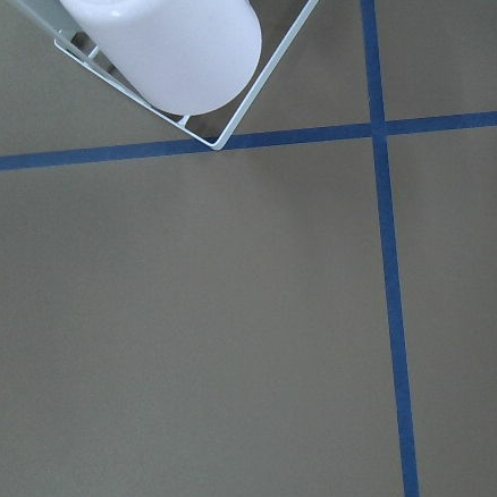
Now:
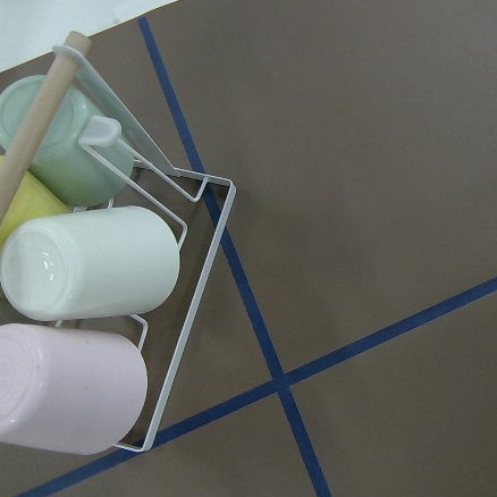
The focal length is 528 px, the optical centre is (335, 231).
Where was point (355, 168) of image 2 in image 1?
out of view
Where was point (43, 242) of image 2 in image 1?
out of view
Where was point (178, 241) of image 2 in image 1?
out of view
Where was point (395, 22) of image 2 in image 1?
out of view
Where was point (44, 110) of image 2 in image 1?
out of view
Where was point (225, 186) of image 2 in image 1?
out of view
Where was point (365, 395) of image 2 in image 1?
[465, 172]
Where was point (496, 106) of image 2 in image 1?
out of view
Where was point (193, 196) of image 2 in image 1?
out of view
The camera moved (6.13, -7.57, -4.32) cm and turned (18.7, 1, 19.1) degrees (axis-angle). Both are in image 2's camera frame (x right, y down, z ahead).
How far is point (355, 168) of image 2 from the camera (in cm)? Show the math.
Same point in image 1: out of view, so can't triangulate
Estimated depth: about 47.0 cm
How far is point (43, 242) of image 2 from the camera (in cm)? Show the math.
Same point in image 1: out of view, so can't triangulate
Estimated depth: about 29.2 cm
